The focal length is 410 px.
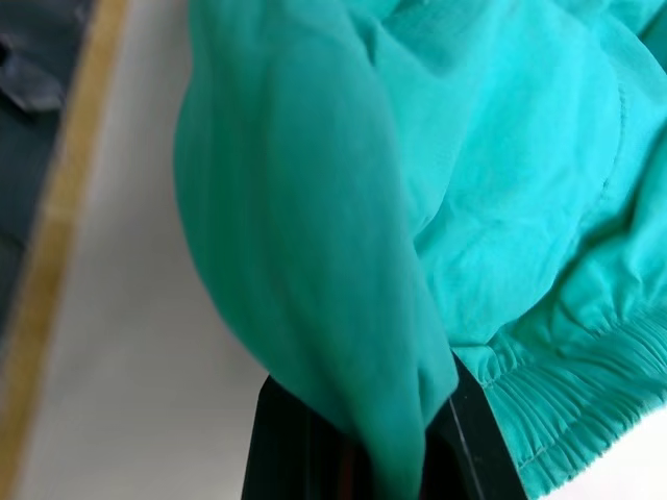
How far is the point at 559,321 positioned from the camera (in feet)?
0.388

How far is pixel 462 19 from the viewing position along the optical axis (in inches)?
3.51

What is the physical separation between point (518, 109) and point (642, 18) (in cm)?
8.6

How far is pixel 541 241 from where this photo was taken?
109mm

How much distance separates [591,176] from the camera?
0.115 meters

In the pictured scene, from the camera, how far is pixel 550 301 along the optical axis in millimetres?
120

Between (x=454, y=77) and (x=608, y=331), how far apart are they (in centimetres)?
9.1

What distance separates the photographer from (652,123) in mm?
128

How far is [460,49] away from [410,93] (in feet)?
0.068

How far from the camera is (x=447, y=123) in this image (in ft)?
0.273

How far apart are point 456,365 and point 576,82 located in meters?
0.090

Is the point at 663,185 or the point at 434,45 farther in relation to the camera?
the point at 663,185

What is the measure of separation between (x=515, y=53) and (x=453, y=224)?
0.045 metres

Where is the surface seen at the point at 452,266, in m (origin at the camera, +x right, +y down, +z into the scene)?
(0.028, 0.005, 0.095)

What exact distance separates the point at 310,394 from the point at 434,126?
0.182 feet

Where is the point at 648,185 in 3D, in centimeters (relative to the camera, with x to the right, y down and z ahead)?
(9.8, -1.9, 12.5)

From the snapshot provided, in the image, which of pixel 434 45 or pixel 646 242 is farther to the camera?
pixel 646 242

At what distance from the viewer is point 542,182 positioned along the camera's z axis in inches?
4.10

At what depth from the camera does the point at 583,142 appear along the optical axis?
112 mm

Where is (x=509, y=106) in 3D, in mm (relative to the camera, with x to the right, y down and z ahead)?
(42, -34, 97)
